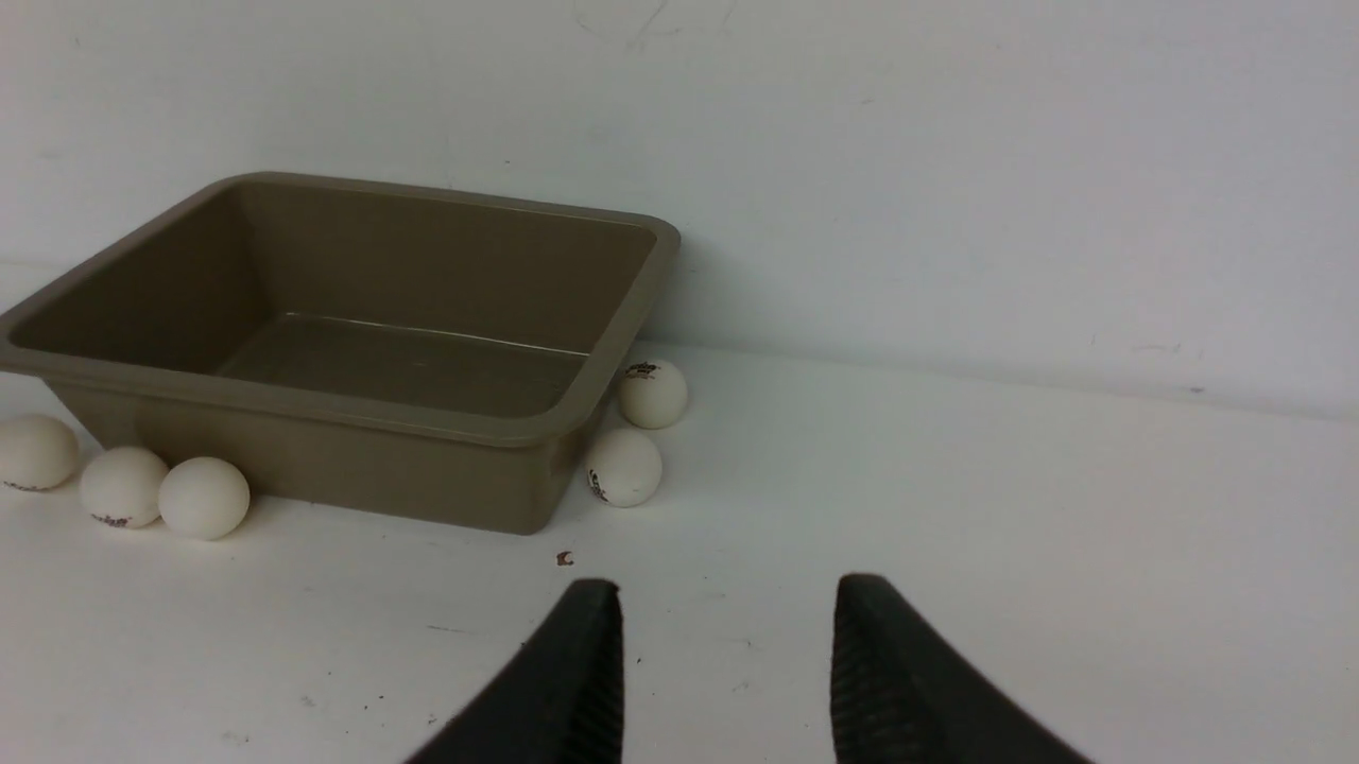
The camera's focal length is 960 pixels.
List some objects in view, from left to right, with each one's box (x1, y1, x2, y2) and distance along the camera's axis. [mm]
- brown plastic bin: [0, 173, 680, 534], 632 mm
- white ball: [0, 414, 80, 491], 501 mm
- white ball: [80, 447, 169, 528], 480 mm
- white ball: [158, 457, 251, 540], 470 mm
- white ball: [585, 429, 663, 507], 495 mm
- white ball: [618, 360, 688, 429], 550 mm

